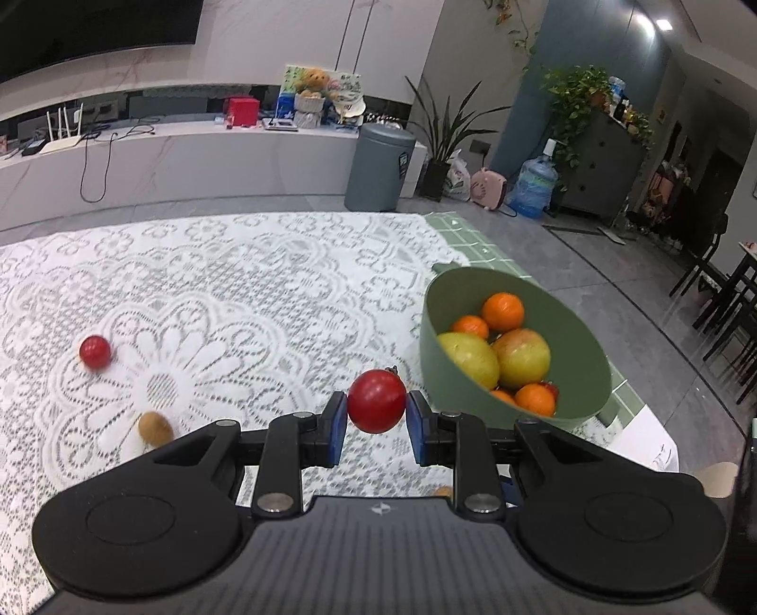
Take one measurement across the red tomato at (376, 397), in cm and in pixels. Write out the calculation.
Actual size ≈ 2.9 cm
Edge pixels: (374, 369), (380, 433)
Apparent size = sqrt((380 - 374)^2 + (433 - 369)^2) = 64 px
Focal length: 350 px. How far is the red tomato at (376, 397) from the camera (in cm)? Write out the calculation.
Distance = focal length * actual size / apparent size = 350 * 2.9 / 64 = 15.9 cm
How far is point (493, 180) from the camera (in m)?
1.985
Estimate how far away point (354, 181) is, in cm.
152.1
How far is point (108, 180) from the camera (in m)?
1.069
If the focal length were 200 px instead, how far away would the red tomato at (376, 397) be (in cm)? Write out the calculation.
Distance = focal length * actual size / apparent size = 200 * 2.9 / 64 = 9.1 cm
